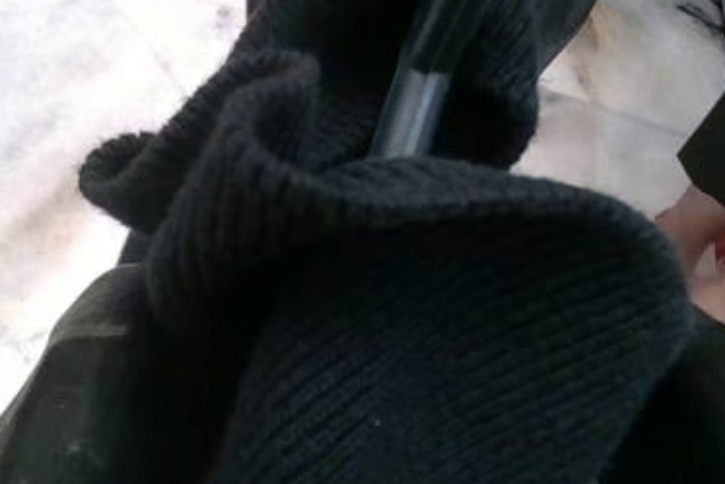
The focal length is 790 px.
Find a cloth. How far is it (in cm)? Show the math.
Position in the image: (442, 331)
Edge pixels: (163, 327), (680, 278)
Size in the image = √((680 − 163)² + (327 − 278)²) = 519 px
True size ≈ 4.2 cm
Distance = focal length × true size / size in the image = 790 × 4.2 / 519 = 6.4 cm
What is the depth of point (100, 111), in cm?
93.0
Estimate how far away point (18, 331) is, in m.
0.787
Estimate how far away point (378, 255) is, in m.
0.061
